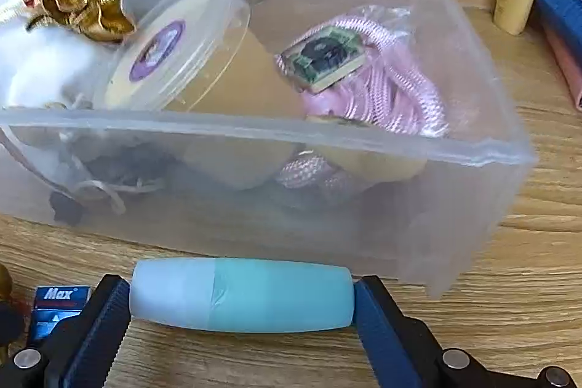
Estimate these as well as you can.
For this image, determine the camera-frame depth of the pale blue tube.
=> 4.4 in
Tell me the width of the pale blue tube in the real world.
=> 0.9 in
